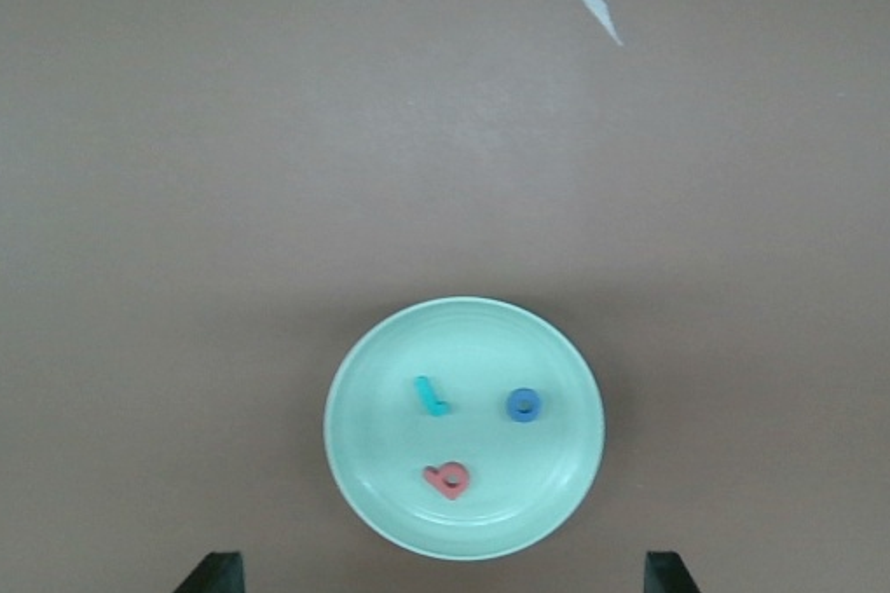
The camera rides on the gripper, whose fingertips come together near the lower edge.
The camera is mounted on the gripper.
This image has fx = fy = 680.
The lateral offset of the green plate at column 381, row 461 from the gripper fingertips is 7.0 centimeters left.
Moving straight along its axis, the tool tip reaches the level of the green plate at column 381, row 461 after 33.2 centimeters.
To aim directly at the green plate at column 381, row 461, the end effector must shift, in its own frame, down.
